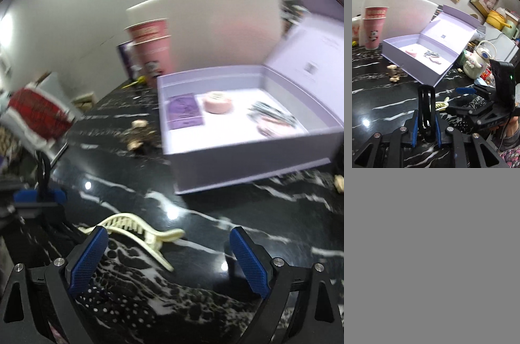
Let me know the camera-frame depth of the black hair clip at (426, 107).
~9 centimeters.
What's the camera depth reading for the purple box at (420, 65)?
~21 centimeters.
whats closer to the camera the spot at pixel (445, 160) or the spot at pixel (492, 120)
The spot at pixel (492, 120).
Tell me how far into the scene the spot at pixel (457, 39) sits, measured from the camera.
~37 centimeters.
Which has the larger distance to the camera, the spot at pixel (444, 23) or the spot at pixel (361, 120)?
The spot at pixel (444, 23).
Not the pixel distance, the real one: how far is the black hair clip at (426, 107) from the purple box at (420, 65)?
~14 centimeters.
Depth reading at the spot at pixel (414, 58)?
~21 centimeters.
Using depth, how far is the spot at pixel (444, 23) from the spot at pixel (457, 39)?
~12 centimeters.
